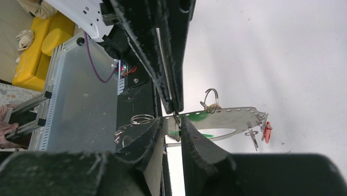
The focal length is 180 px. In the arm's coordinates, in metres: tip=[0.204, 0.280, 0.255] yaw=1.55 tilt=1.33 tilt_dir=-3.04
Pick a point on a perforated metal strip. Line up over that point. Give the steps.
Perforated metal strip: at (233, 114)
Spot straight below the gripper: (230, 153)
Gap right in the picture ≈ 0.042 m
Gap up in the picture ≈ 0.017 m
Picture right, in the arm's axes = (cos(yaw), sin(yaw)) = (cos(1.55), sin(1.55)) = (0.021, 1.000)
Picture up, in the arm's axes = (-sin(yaw), cos(yaw)) = (-1.000, 0.021)
Move = gap right * picture right + gap up * picture up = 0.042 * (0.021, 1.000) + 0.017 * (-1.000, 0.021) = (-0.016, 0.042) m
New position = tip + move = (0.204, 0.280) + (-0.016, 0.042) = (0.188, 0.322) m
Distance to move = sqrt((-0.016)^2 + 0.042^2) = 0.045 m
Lined up already (within 0.02 m)? 0.045 >= 0.02, so no
